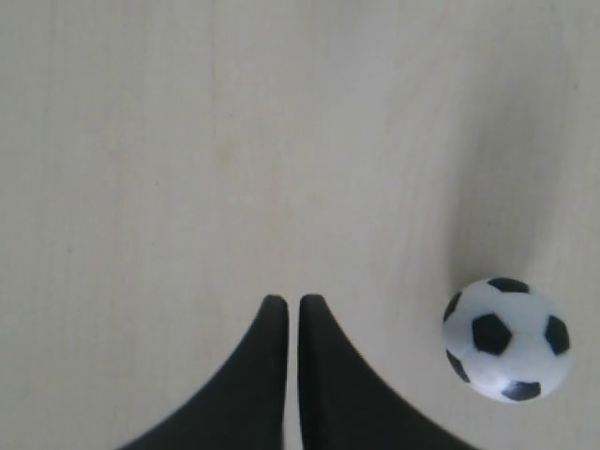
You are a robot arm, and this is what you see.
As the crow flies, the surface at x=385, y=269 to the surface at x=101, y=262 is 9 cm.
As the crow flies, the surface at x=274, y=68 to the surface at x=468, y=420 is 13 cm.
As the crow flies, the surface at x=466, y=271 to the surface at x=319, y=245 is 5 cm.
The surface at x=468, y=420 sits 15 cm from the camera.
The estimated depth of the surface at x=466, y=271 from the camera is 15 cm.
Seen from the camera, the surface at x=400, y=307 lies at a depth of 15 cm.
